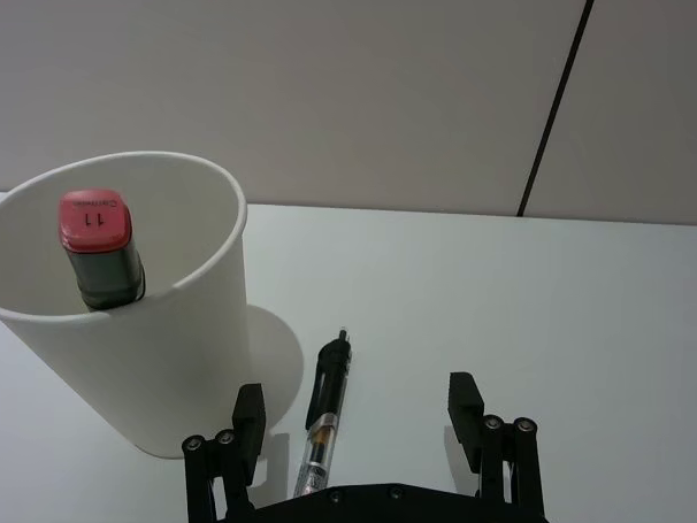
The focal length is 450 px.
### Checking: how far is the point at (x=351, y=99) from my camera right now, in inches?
11.4 in.

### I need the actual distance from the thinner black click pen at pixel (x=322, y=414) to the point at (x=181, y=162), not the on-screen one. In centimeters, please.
12.5 cm.

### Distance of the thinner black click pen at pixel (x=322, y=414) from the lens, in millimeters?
208 mm.

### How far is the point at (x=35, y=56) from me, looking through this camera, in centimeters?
27.5 cm.

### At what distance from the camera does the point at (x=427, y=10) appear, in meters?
0.252 m.

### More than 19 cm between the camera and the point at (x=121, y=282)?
Nope.

